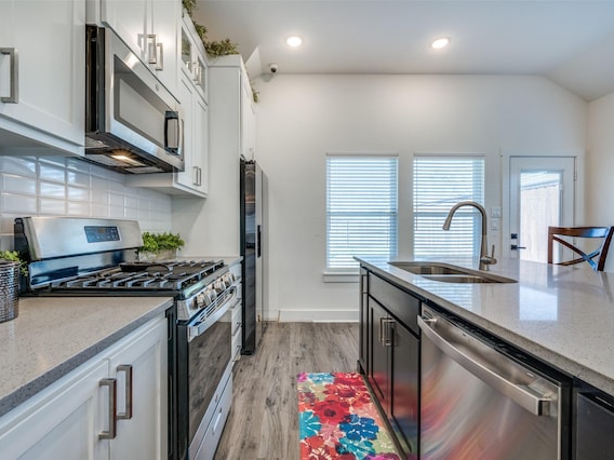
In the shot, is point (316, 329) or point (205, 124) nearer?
point (205, 124)

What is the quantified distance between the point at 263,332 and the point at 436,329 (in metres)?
2.34

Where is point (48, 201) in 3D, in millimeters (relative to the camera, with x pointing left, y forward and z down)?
(1135, 1243, -126)

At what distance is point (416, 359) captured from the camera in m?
1.21

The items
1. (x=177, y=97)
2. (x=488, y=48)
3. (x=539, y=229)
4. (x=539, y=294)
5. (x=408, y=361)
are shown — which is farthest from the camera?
(x=539, y=229)

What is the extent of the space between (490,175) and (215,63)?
3.29 metres

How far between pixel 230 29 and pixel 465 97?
2.76 m

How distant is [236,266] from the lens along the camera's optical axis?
2.30m

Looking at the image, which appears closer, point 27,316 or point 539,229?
point 27,316

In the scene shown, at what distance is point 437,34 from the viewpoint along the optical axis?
287 cm

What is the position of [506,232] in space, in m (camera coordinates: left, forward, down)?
(-2.40, 3.67, 0.03)

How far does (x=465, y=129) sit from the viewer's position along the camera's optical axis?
11.9ft

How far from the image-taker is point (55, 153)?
1.09 m

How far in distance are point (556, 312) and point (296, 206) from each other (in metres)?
2.86

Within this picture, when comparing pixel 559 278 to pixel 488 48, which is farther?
pixel 488 48

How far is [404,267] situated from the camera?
1.93 metres

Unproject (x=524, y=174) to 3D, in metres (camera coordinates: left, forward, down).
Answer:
(-2.63, 3.69, -0.68)

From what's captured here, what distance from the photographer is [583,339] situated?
0.59 m

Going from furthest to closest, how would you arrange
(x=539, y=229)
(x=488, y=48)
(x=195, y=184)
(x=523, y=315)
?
(x=539, y=229) > (x=488, y=48) > (x=195, y=184) > (x=523, y=315)

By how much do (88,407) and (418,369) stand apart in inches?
42.9

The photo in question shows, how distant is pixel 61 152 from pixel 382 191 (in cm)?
313

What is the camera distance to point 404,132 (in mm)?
3573

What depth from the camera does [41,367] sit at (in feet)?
1.65
